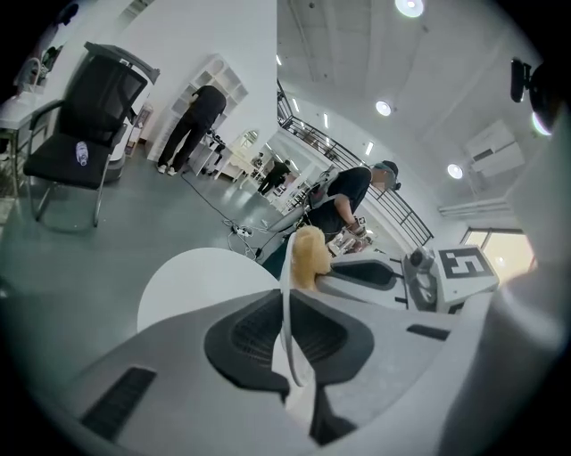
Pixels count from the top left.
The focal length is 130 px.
The z-distance from the camera to the point at (x=179, y=280) is 0.25 meters.
The range offset of the point at (x=231, y=232) beyond the point at (x=345, y=288) is 1.66 meters.
From the camera's viewpoint, the farther of the point at (x=172, y=173) and the point at (x=244, y=154) is the point at (x=244, y=154).
